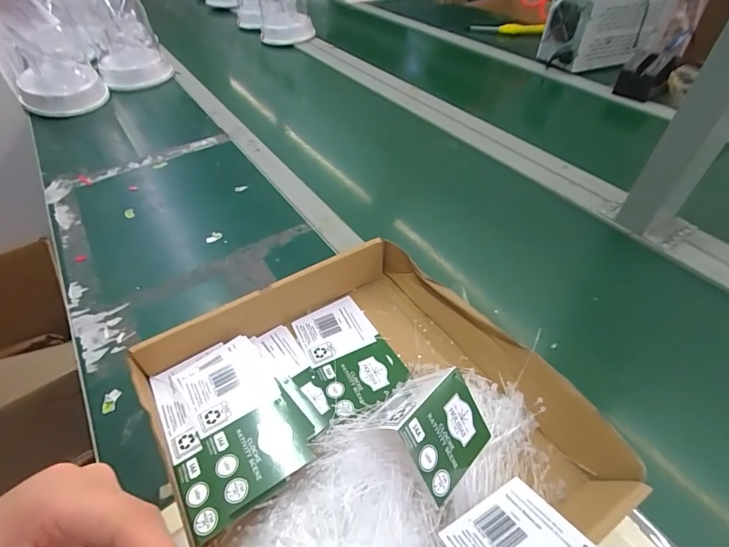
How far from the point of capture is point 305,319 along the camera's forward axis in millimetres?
426

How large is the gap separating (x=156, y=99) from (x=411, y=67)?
718 mm

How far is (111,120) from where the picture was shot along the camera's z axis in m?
0.79

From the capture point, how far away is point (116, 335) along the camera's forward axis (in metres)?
0.42

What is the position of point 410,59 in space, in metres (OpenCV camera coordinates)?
(0.135, -0.624, 1.158)

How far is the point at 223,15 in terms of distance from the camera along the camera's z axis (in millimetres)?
1309

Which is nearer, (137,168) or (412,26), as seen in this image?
(137,168)

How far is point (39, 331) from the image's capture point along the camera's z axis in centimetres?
100.6

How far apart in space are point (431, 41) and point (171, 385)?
3.507 ft

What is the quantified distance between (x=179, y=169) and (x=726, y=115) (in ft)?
2.41

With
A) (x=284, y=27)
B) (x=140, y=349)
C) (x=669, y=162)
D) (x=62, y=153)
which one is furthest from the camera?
(x=284, y=27)

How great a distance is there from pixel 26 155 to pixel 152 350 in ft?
2.34

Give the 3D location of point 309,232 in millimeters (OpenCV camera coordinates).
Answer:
(-75, -55, 540)

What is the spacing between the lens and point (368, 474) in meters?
0.28

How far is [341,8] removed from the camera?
1411mm

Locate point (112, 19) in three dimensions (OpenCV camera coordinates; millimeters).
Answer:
(-526, -528, 826)

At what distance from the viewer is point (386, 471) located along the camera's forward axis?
0.921 ft

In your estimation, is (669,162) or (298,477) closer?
(298,477)

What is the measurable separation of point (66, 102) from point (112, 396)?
2.275ft

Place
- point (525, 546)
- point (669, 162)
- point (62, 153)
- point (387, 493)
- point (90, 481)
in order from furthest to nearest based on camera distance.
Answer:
point (62, 153)
point (669, 162)
point (387, 493)
point (525, 546)
point (90, 481)

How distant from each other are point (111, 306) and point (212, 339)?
15.9 cm

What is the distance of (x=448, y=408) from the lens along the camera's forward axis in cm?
28.1
